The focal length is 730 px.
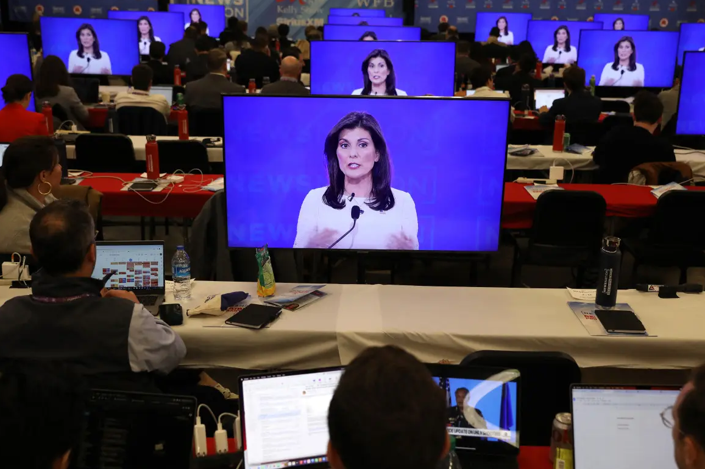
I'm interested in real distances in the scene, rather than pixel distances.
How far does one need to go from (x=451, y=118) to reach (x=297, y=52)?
6.45m

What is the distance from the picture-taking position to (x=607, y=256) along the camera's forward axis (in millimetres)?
2766

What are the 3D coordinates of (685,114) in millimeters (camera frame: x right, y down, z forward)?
(2542, -915, 5566)

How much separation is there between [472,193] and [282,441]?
4.77 ft

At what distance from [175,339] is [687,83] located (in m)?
4.65

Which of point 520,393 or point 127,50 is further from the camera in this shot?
point 127,50

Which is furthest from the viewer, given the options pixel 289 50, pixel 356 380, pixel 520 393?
pixel 289 50

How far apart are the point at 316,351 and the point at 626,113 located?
5669 mm

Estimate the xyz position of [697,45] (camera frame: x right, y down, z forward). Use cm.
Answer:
(484, -265, 1024)

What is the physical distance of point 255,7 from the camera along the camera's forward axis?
14.5 m

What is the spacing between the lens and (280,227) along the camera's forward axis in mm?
3023

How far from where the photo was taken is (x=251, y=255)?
359 cm

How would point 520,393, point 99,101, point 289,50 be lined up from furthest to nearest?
point 289,50 → point 99,101 → point 520,393

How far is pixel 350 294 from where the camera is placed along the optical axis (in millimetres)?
3032

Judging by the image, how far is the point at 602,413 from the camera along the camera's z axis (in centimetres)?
189

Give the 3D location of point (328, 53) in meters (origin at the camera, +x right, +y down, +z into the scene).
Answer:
(-0.21, -1.54, 6.16)

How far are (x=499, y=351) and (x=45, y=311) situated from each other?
53.3 inches

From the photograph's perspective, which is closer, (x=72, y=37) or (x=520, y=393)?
(x=520, y=393)

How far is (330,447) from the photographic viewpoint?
129cm

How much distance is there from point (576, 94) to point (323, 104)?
4.20m

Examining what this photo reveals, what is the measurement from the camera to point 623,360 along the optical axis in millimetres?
2675

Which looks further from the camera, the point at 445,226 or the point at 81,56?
the point at 81,56

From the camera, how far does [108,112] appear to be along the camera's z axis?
6.61 meters
